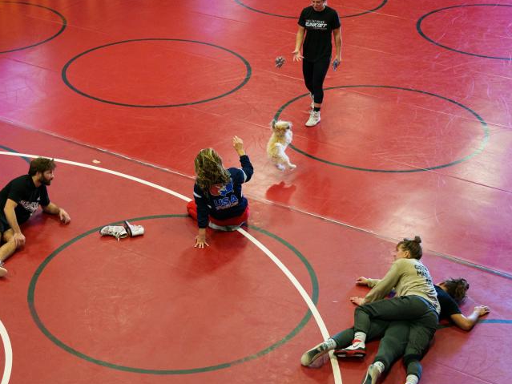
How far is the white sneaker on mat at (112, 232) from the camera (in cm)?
714.8
